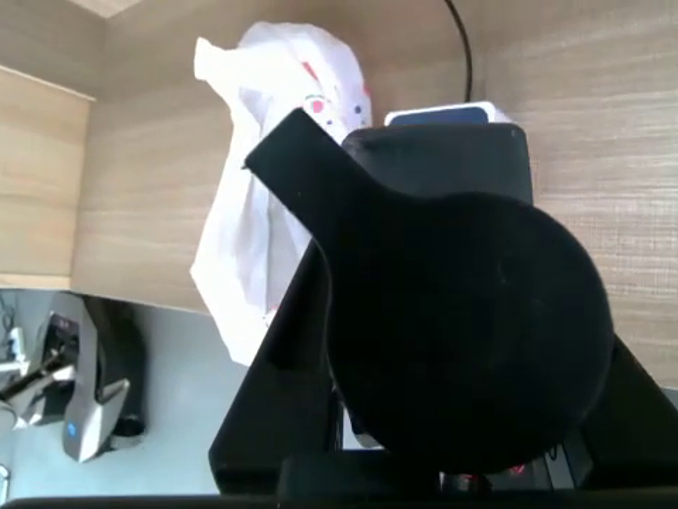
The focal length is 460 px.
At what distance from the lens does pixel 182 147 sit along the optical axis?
65.4 centimetres

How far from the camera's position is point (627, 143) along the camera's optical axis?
1.026ft

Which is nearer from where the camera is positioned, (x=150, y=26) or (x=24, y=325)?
(x=150, y=26)

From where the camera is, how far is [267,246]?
50.7cm

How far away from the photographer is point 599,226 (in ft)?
1.046

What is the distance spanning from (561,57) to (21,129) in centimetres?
76.5

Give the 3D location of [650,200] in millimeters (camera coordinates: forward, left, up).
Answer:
(300, -215, 38)

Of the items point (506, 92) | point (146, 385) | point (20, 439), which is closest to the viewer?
point (506, 92)

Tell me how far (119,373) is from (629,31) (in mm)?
1933

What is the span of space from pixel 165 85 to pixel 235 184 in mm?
271

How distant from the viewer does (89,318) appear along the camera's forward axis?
1864 mm

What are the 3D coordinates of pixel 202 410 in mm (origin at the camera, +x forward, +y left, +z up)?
(1633, 463, -535)

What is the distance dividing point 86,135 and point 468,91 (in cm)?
68.3

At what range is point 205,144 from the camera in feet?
2.043

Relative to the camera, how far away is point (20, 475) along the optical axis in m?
2.352

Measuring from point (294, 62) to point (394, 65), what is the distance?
0.323 ft

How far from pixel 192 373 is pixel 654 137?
1652 millimetres

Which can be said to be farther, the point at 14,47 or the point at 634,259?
the point at 14,47

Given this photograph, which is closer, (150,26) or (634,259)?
(634,259)

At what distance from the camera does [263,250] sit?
1.669ft

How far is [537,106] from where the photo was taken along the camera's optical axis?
35.6cm

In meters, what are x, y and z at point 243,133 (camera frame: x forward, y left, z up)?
(0.540, 0.108, 0.139)

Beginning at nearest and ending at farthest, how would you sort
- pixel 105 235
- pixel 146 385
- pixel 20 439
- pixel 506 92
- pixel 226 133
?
pixel 506 92
pixel 226 133
pixel 105 235
pixel 146 385
pixel 20 439
